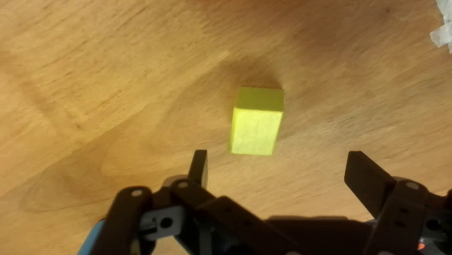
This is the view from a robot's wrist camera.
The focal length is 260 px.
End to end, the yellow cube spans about 4.3cm.
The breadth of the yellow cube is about 2.9cm.
